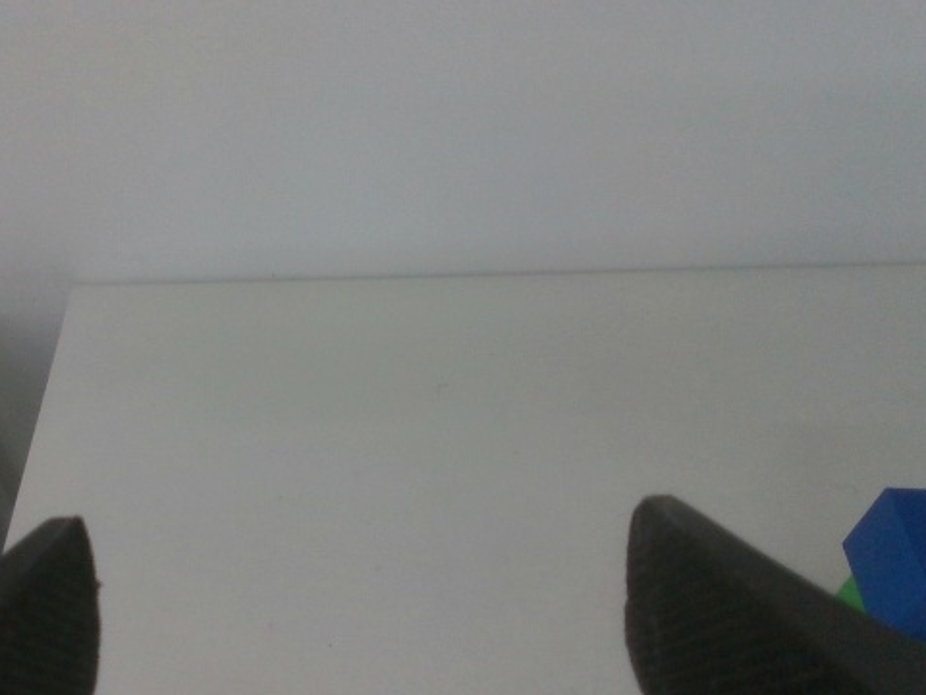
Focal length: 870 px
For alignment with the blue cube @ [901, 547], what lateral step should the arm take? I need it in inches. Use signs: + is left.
-9.6
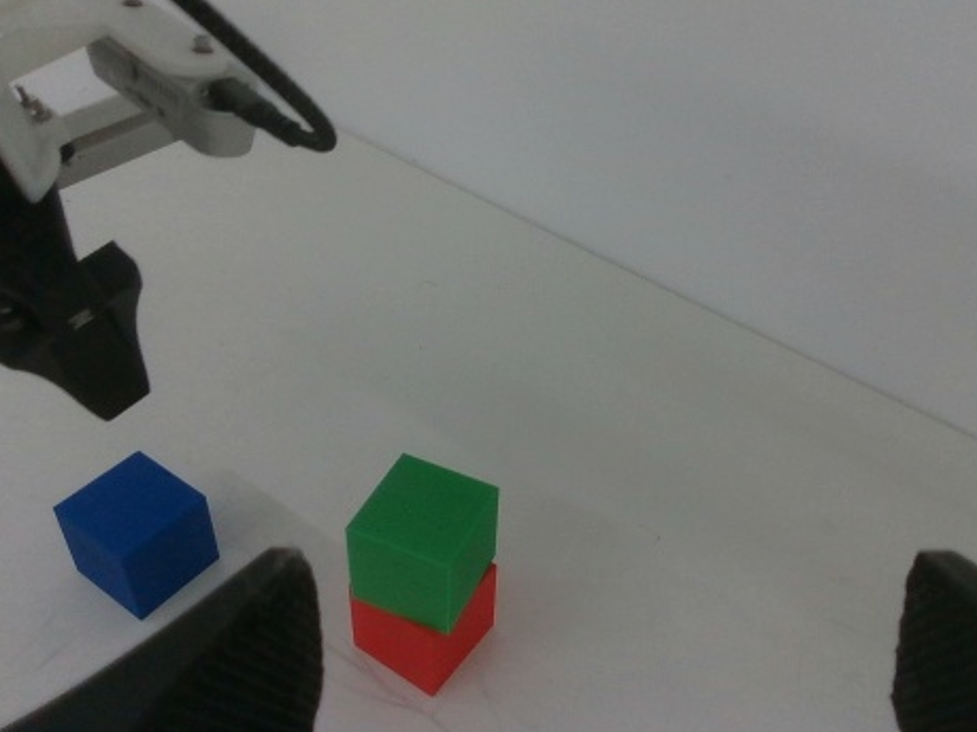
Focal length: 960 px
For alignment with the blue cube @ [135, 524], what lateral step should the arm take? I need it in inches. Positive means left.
8.3
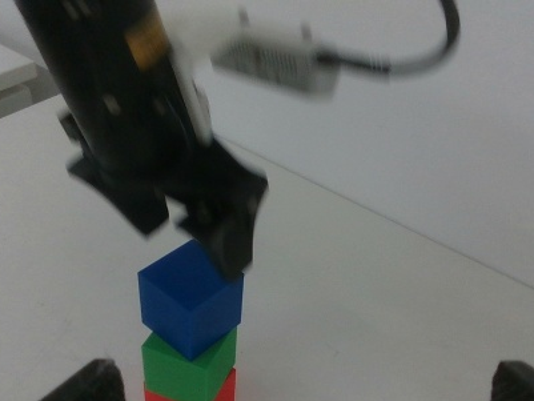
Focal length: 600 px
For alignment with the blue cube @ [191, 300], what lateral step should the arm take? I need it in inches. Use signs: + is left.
2.5
